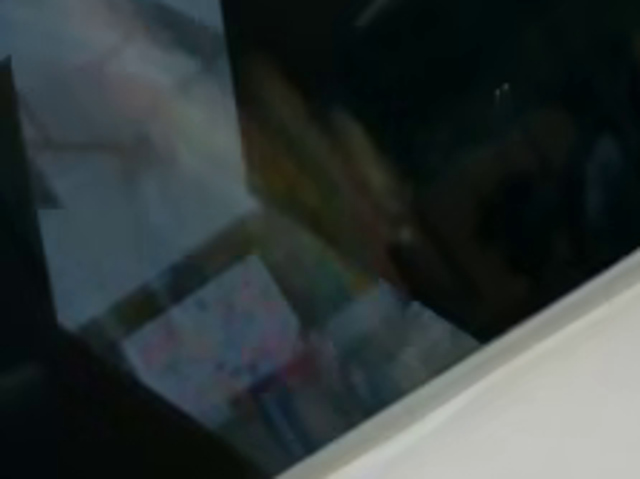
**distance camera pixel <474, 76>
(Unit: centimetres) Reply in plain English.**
The camera is separated from pixel <474, 76> by 74.6 centimetres.

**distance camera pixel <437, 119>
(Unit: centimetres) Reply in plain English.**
The camera is separated from pixel <437, 119> by 75.3 centimetres.

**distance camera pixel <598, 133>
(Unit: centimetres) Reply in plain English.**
The camera is separated from pixel <598, 133> by 72.9 centimetres.

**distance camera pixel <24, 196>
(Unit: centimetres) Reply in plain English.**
The camera is separated from pixel <24, 196> by 82.5 centimetres.

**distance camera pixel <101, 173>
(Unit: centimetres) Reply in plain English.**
The camera is separated from pixel <101, 173> by 81.0 centimetres.

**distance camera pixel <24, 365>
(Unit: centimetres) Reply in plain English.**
The camera is separated from pixel <24, 365> by 83.2 centimetres.

